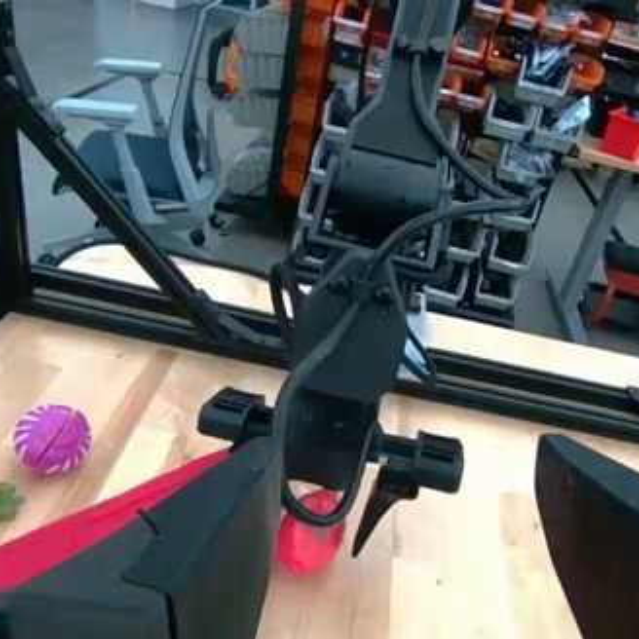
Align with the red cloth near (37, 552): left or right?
Left!
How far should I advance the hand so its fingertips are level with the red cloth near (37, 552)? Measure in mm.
Roughly 261 mm ahead of the tips.
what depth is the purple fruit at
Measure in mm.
Roughly 477 mm.
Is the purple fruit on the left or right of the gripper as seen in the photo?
Going by the photo, left.
